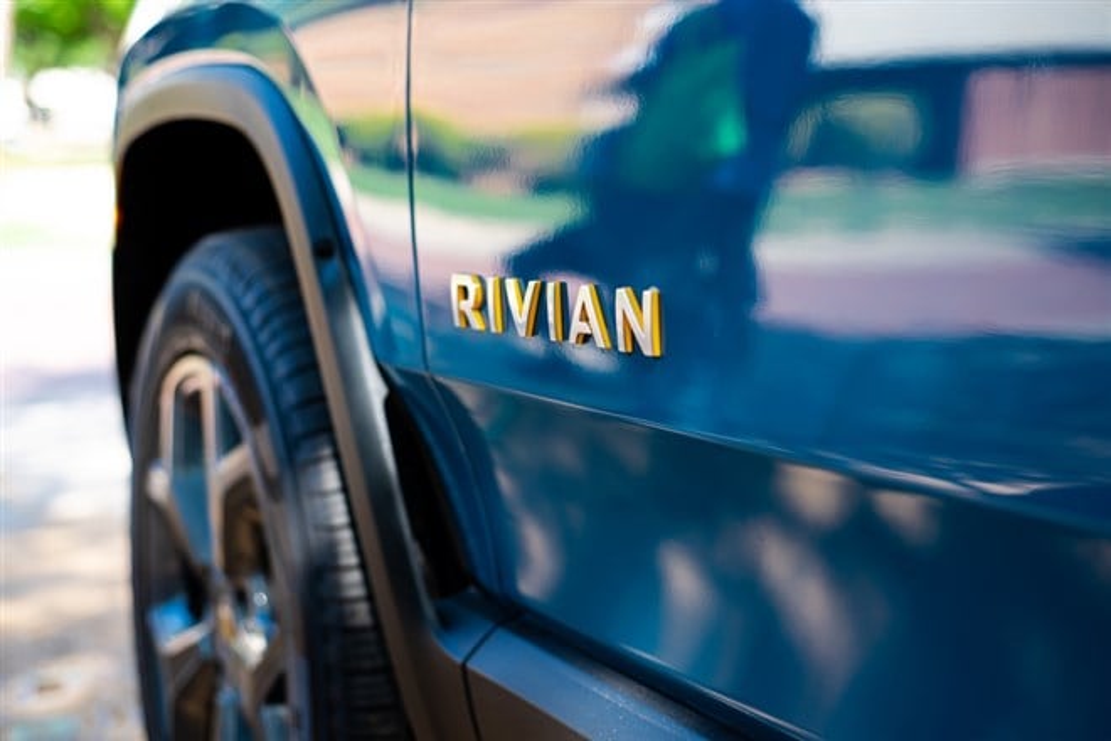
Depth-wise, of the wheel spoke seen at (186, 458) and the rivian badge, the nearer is the rivian badge.
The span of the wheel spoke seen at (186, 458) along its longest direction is 0.20 meters.
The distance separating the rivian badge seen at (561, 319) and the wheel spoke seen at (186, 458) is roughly 0.73 meters.
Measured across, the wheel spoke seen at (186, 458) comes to 0.05 meters.
